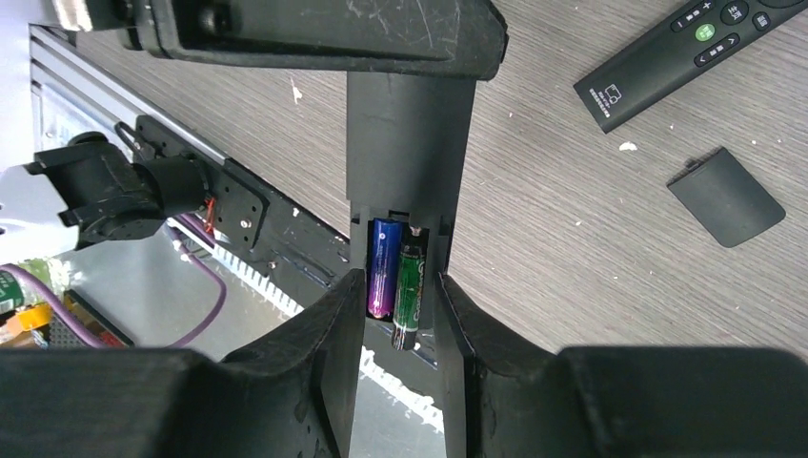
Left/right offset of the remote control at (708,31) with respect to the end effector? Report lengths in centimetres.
right by 17.4 centimetres
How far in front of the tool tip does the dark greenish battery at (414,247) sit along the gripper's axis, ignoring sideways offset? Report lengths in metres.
roughly 0.007 metres
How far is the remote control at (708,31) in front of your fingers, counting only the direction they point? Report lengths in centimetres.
roughly 15.2 centimetres
